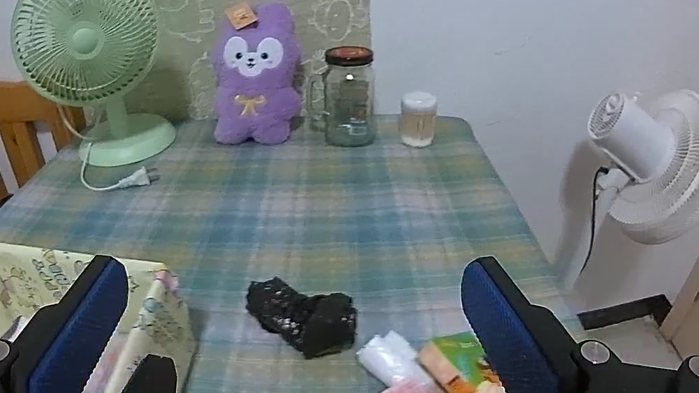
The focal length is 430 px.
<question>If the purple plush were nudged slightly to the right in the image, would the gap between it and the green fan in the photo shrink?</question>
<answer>no</answer>
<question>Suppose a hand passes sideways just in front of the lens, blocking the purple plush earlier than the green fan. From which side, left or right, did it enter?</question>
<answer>right</answer>
